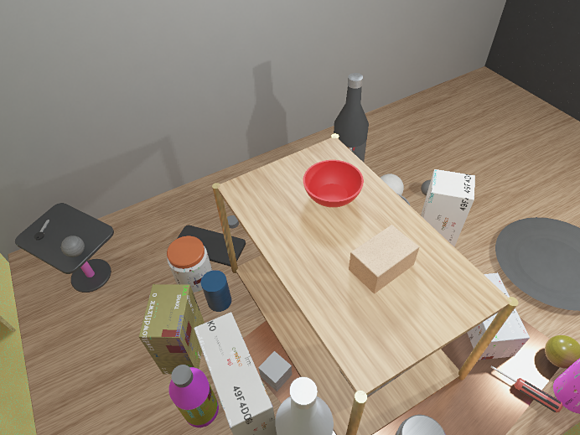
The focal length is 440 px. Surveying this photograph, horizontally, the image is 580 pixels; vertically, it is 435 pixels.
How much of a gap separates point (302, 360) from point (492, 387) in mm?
335

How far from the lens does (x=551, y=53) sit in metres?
1.25

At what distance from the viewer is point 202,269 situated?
878 millimetres

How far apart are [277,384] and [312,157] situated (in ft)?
1.33

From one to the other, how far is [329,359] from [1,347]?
1704mm

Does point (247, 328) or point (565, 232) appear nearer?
point (247, 328)

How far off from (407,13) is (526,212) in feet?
1.90

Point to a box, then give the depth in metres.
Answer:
(383, 258), 0.593 metres

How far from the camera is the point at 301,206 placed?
2.362 ft

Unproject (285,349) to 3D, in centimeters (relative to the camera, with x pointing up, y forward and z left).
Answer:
(-24.9, 82.0, 0.9)

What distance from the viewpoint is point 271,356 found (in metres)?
0.78

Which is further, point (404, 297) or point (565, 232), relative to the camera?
point (565, 232)

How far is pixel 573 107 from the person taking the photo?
1251 millimetres

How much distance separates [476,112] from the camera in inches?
51.01

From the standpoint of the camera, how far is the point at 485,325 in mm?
770

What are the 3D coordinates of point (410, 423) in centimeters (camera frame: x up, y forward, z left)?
(-29.3, 62.2, -17.0)

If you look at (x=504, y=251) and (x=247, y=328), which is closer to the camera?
(x=247, y=328)

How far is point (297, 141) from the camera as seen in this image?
124.0cm

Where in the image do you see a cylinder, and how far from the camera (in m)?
[216,290], 0.833 m
